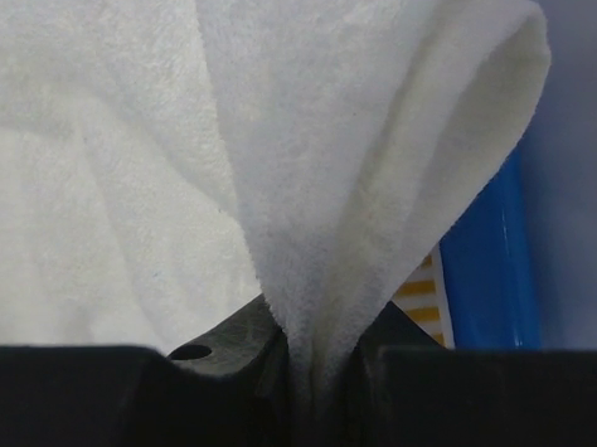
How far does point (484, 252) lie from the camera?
0.26m

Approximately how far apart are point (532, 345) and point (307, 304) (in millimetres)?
208

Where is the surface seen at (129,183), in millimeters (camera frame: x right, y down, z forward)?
(-58, -14, 177)

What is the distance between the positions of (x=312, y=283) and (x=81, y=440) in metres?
0.06

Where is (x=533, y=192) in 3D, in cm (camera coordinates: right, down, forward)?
(12.3, -1.6, 24.7)

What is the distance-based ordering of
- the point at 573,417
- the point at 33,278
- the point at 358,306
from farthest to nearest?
the point at 33,278 > the point at 358,306 > the point at 573,417

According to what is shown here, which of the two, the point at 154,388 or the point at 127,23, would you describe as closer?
the point at 154,388

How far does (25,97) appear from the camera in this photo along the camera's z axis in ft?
0.59

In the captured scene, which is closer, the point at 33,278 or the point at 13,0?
the point at 13,0

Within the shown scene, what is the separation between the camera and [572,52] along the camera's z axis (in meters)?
0.19

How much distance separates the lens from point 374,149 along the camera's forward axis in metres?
0.09

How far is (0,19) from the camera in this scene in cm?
16.5

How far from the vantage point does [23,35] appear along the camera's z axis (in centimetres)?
16.4

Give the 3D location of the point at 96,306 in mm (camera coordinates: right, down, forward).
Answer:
(-75, 31, 195)

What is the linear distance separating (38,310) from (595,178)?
23.4cm

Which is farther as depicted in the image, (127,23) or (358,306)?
(127,23)

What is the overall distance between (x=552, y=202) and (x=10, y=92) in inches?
9.27

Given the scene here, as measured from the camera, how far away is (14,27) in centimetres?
16.4

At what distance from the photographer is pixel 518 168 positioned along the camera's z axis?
24.3cm

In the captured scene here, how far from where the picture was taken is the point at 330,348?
81 mm

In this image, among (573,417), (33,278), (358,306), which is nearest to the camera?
(573,417)

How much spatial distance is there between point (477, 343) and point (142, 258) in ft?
0.64

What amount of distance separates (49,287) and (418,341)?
0.545 feet
